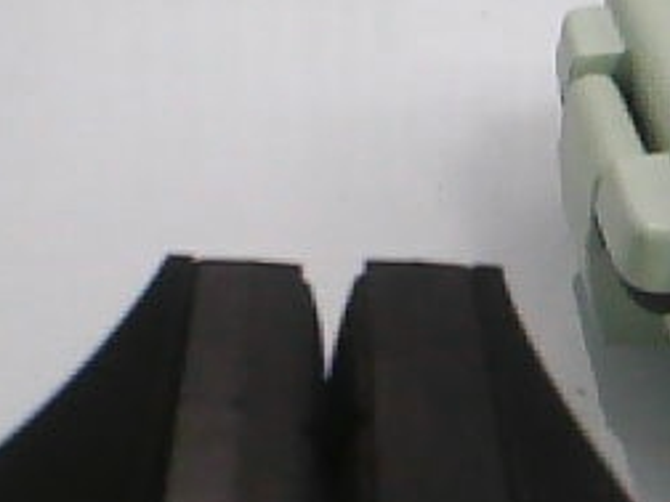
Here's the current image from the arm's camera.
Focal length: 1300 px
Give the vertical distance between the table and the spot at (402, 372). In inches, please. 8.3in.
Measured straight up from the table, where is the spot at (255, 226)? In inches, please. 0.0in.
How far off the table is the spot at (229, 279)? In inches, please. 8.2in.
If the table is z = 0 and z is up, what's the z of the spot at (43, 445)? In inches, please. 8.4in.
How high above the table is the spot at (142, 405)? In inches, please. 8.3in.
